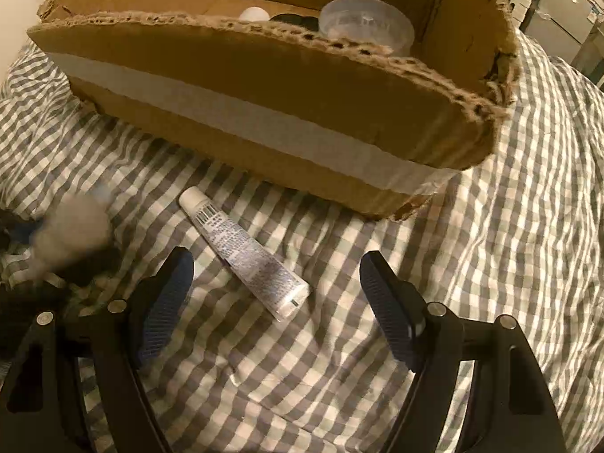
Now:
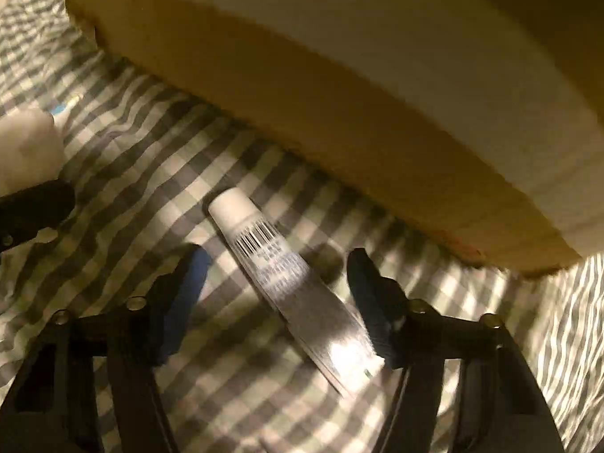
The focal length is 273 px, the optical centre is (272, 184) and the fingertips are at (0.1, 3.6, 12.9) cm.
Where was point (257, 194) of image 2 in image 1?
[209, 189]
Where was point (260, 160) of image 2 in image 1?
[209, 168]
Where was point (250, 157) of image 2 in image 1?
[203, 167]
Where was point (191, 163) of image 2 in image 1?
[167, 176]
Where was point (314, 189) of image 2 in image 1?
[244, 181]
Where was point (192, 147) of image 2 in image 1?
[167, 166]
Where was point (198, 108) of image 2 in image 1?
[168, 141]
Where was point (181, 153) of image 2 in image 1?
[161, 171]
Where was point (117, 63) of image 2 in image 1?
[111, 119]
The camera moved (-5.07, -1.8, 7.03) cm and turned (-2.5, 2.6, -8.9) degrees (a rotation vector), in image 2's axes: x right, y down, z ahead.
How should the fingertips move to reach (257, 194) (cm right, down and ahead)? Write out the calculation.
In image 1: (209, 189)
Lens distortion: small
With the camera's turn undone = (209, 189) rotated by (2.5, -2.6, 8.9) degrees = (197, 166)
Disparity in x = 197 − 257 = -60 px
Pixels from centre = 197 − 272 = -75 px
Depth = (focal length × move right − pixels from centre × move ahead) / disparity = (273 × (-5.07) − (-75) × 7.03) / (-60) = (-1384.11 − (-527.25)) / (-60) = -856.86 / (-60) = 14.3 cm
Right of the camera = (x − centre x) × depth / focal length = (257 − 272) × 14.3 / 273 = -0.8 cm
Down from the camera = (y − centre y) × depth / focal length = (194 − 184) × 14.3 / 273 = 0.5 cm
Offset = (right, down, depth) − fingertips = (-0.8, 0.5, 14.3) − (0.1, 3.6, 12.9) = (-0.9, -3.1, 1.4) cm
Between the fingers? no
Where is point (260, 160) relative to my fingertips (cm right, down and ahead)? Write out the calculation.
In image 1: (209, 168)
Lens distortion: small
With the camera's turn undone = (209, 168) rotated by (2.5, -2.6, 8.9) degrees = (200, 145)
Disparity in x = 200 − 260 = -60 px
Pixels from centre = 200 − 272 = -72 px
Depth = (focal length × move right − pixels from centre × move ahead) / disparity = (273 × (-5.07) − (-72) × 7.03) / (-60) = (-1384.11 − (-506.16)) / (-60) = -877.95 / (-60) = 14.6 cm
Right of the camera = (x − centre x) × depth / focal length = (260 − 272) × 14.6 / 273 = -0.6 cm
Down from the camera = (y − centre y) × depth / focal length = (160 − 184) × 14.6 / 273 = -1.3 cm
Offset = (right, down, depth) − fingertips = (-0.6, -1.3, 14.6) − (0.1, 3.6, 12.9) = (-0.7, -4.9, 1.7) cm
Between the fingers? no
